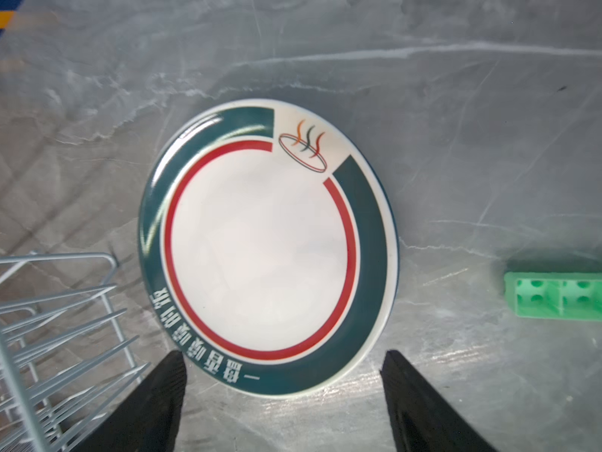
A vertical line starts at the photo's centre and slides sideways. To reach a side edge without ever crossing the green block seen at [551, 290], which way should it slide, right or left? Format: JSON
=> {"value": "left"}
Because of the dish rack seen at [1, 356], which side of the frame is the risky lane, left or right? Format: JSON
=> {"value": "left"}
